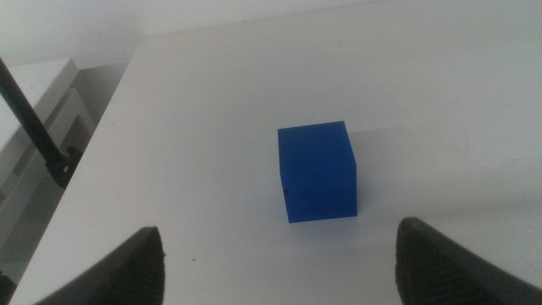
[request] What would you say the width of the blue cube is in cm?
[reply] 4.6
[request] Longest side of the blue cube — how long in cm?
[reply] 6.4
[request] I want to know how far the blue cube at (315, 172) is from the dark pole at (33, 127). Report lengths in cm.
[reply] 34.7
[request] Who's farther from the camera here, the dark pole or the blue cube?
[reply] dark pole
